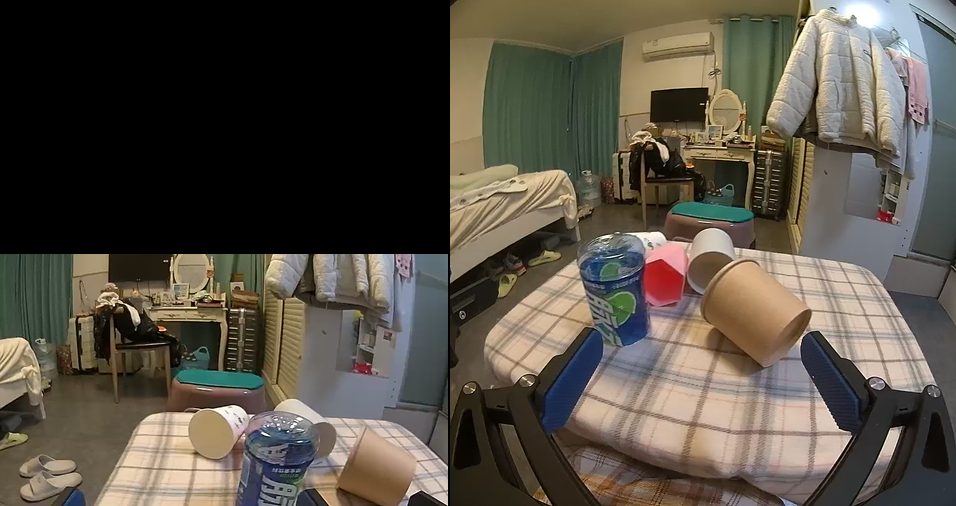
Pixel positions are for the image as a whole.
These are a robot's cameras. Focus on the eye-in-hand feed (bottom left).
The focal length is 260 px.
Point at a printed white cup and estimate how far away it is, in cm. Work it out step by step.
Position in the image: (218, 432)
Edges: (195, 413), (236, 442)
Span in pixels = √((236 − 195)² + (442 − 413)²) = 50 px
True span ≈ 7.1 cm
Distance = focal length × true span / span in pixels = 260 × 7.1 / 50 = 36.9 cm
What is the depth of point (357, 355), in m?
2.737
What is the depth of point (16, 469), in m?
1.088
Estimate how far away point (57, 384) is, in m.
2.386
